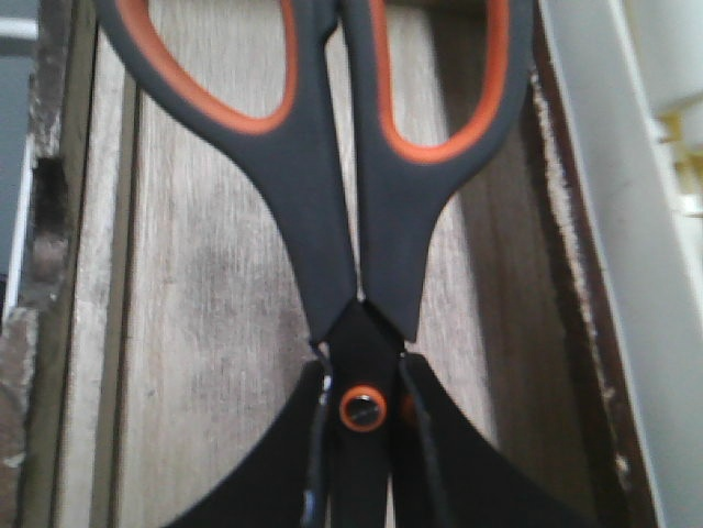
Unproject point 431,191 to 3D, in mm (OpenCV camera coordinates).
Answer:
(15, -12, 108)

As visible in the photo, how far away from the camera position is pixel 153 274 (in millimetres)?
209

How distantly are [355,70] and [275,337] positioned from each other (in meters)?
0.135

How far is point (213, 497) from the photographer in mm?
69

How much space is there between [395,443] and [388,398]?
0.015m

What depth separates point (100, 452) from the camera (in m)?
0.182

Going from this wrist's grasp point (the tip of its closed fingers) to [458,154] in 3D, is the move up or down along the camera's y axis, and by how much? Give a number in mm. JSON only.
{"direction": "up", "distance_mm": 51}

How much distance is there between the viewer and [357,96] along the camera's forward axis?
106 mm

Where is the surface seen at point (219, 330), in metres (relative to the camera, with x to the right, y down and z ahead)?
(-0.053, 0.031, 0.210)

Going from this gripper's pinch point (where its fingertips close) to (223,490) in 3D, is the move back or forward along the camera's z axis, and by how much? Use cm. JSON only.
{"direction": "back", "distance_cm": 4.7}

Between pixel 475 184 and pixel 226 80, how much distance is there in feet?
0.422

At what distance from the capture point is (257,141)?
10.1cm

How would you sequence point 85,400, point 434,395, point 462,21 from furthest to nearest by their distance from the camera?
point 462,21
point 85,400
point 434,395

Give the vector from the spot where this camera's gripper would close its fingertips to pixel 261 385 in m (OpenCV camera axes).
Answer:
(-0.037, 0.020, 0.092)

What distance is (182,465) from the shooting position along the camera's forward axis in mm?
193

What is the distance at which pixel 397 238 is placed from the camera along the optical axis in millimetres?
109

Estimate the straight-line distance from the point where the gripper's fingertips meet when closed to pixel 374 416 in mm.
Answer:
13

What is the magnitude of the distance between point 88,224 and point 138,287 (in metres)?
0.029

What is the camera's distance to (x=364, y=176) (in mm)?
110

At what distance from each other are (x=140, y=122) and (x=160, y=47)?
14.6cm

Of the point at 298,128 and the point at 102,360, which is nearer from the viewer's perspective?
the point at 298,128

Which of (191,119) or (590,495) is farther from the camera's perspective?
(590,495)

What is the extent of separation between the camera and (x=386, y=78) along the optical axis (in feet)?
0.344

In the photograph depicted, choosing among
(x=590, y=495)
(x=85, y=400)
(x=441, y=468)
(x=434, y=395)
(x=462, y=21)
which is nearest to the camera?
(x=441, y=468)

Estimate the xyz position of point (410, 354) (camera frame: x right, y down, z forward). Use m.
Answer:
(0.011, 0.021, 0.110)

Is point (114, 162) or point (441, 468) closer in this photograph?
point (441, 468)

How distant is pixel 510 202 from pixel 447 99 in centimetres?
6.2
